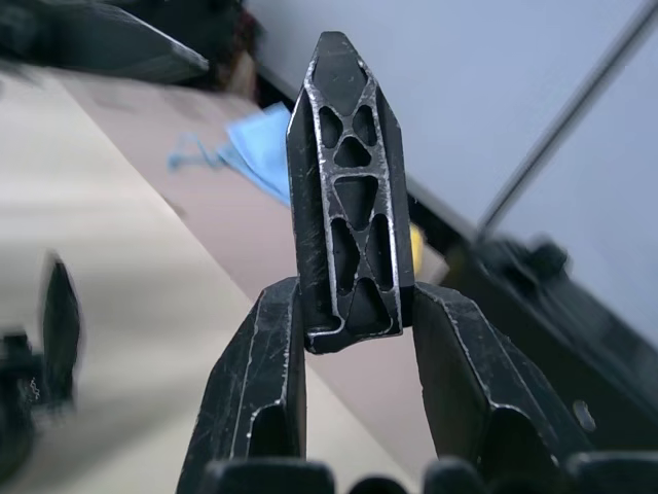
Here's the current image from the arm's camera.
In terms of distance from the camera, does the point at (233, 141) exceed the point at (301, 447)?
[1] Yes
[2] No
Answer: 1
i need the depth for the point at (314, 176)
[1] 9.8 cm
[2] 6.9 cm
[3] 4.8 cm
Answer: 1
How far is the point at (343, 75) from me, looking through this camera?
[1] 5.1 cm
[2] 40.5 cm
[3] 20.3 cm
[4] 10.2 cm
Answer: 4
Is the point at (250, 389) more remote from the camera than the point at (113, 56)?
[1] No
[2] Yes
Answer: 1
